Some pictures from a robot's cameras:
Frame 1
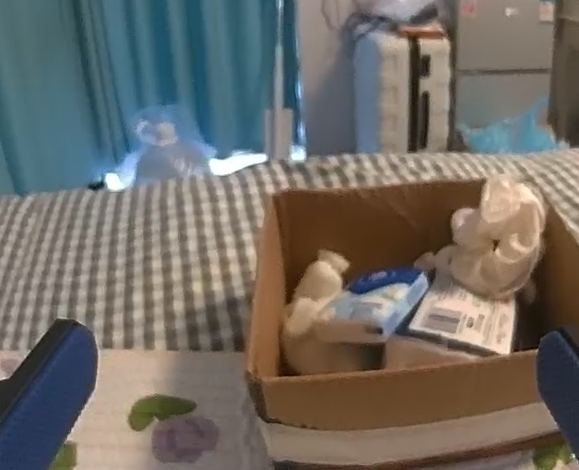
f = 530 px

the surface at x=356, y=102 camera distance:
1.975 m.
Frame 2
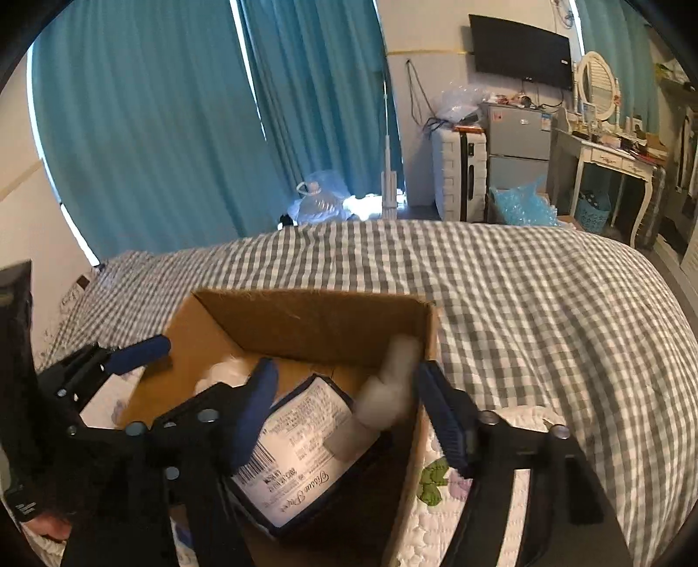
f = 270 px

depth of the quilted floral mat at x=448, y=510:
0.152 m.
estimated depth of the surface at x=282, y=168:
1.873 m.
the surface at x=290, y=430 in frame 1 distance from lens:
0.284 m.
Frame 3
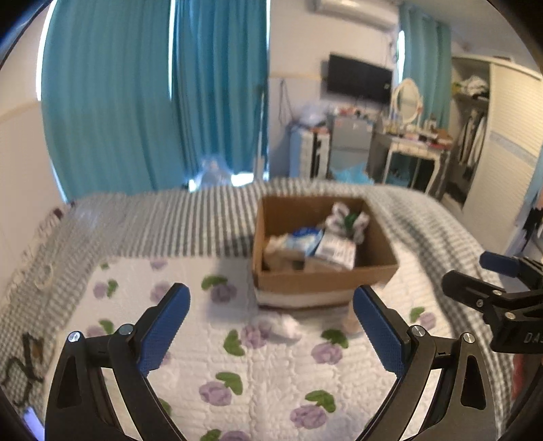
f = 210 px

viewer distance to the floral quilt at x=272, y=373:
0.244 m.
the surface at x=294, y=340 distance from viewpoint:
0.285 m.
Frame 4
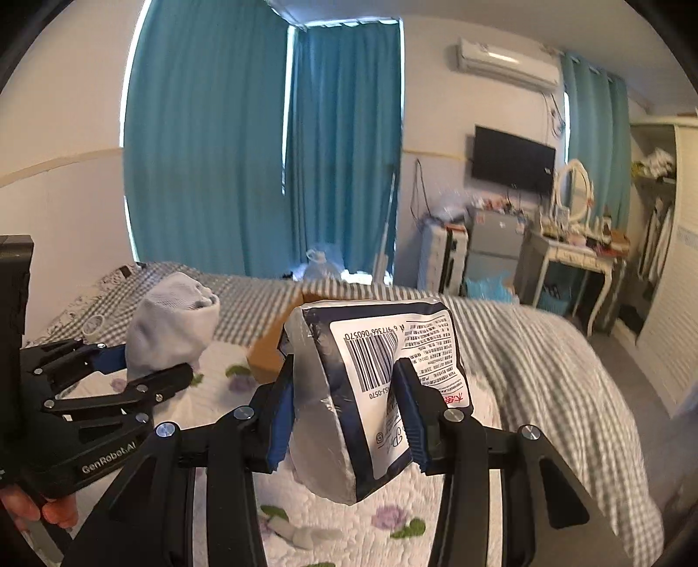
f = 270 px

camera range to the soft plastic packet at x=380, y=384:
0.108 m.
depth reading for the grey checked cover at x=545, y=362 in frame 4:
0.421 m.
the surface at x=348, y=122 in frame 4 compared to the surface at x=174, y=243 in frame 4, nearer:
The surface at x=174, y=243 in frame 4.
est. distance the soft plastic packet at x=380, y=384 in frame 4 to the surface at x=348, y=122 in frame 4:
2.253 m.
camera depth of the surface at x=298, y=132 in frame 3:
1.636 m.
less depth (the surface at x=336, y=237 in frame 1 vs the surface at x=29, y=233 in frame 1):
The surface at x=336, y=237 in frame 1.
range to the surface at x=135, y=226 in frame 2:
0.826 m.
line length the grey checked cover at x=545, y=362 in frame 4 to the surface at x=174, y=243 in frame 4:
1.435 m.
